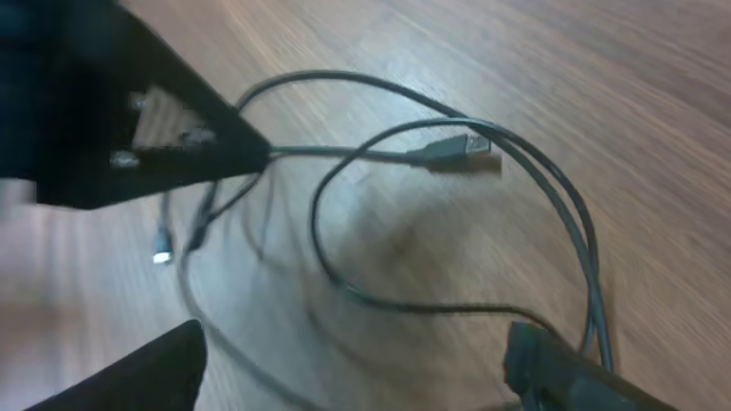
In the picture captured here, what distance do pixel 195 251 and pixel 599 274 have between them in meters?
0.245

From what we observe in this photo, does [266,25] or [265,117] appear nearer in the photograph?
[265,117]

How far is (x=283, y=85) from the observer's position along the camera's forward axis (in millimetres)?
290

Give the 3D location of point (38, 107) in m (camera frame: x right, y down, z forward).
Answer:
(-0.089, -0.027, 0.101)

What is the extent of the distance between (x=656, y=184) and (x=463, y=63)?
0.127 metres

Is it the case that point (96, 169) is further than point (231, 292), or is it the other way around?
point (231, 292)

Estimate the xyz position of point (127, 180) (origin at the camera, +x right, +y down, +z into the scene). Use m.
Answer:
(-0.083, -0.008, 0.130)

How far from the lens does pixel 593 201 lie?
7.09 inches

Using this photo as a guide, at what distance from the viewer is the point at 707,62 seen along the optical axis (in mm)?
184

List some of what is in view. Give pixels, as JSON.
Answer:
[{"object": "cables", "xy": [458, 148]}]

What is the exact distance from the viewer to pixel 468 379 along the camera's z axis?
173 millimetres

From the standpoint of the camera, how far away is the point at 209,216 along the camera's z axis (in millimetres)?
270

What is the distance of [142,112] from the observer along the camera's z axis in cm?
12.9

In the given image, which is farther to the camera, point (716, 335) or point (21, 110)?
point (716, 335)

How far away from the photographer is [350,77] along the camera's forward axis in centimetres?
26.8

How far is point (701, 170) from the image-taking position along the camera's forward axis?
168 mm

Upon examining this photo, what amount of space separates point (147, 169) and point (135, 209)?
0.656 feet

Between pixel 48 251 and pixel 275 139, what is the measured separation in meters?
0.240
